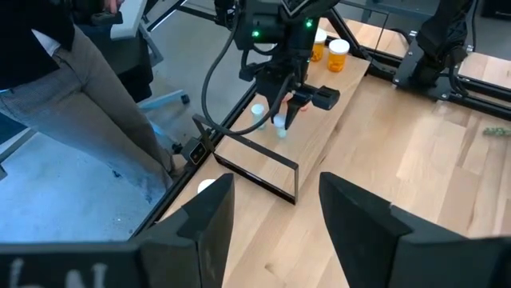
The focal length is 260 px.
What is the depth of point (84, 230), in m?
1.421
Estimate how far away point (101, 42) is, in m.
1.171
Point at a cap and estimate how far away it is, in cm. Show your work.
Pixel: (339, 45)
Endpoints: (329, 46), (349, 46)
Size in pixels = 349 − 329 = 20 px
Real size ≈ 4.6 cm
Depth = focal length × real size / size in pixels = 260 × 4.6 / 20 = 59.8 cm
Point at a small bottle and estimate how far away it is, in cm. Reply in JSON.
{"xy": [258, 108], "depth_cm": 52.8}
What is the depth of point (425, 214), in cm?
48.9
